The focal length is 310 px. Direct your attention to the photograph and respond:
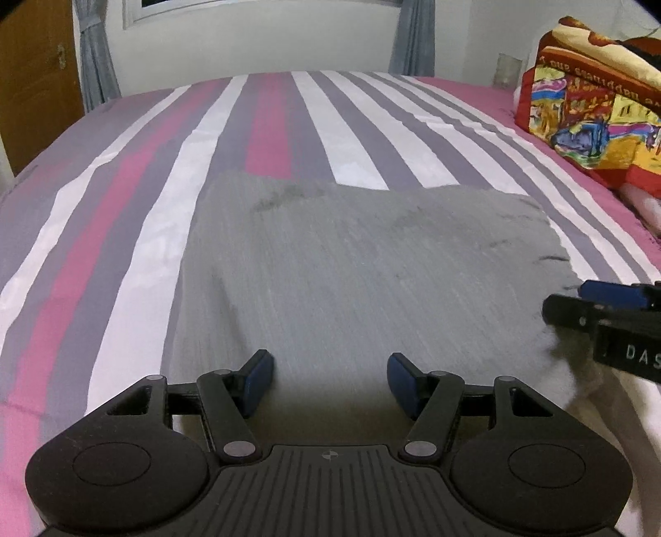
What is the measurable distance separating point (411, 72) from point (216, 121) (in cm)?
156.1

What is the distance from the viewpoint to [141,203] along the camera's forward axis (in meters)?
0.29

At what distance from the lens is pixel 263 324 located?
0.539 ft

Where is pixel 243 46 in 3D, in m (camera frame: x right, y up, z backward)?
(-0.478, 1.330, -1.280)

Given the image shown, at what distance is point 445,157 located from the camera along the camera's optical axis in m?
0.39

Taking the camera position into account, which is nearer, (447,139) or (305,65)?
(447,139)

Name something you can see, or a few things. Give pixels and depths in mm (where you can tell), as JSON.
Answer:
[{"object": "grey pants", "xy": [354, 264]}, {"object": "bed sheet", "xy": [136, 197], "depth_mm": 303}]

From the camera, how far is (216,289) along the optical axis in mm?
176

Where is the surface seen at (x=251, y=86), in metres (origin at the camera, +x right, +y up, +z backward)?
(-0.218, 0.565, -0.719)

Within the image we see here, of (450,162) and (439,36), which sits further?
(439,36)

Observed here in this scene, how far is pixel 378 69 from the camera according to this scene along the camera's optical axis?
153.1cm

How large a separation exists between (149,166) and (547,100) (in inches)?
36.22

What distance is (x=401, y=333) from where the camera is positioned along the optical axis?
6.48 inches

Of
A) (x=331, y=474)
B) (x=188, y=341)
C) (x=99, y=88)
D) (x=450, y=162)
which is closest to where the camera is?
(x=331, y=474)

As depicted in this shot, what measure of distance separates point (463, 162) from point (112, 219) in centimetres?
46.0

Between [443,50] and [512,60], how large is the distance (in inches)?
21.58

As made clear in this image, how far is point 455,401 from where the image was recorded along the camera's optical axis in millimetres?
81

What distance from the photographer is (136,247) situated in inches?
9.65
